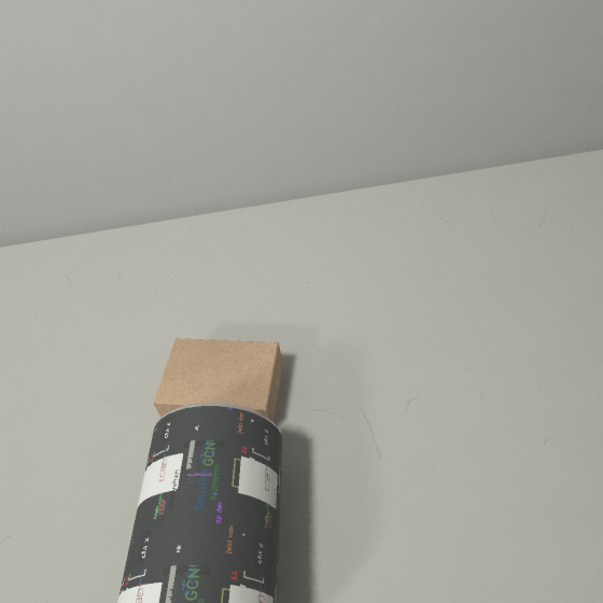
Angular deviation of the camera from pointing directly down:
42 degrees
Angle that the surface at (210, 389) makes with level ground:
0 degrees
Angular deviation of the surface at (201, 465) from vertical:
85 degrees
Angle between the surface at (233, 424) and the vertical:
65 degrees
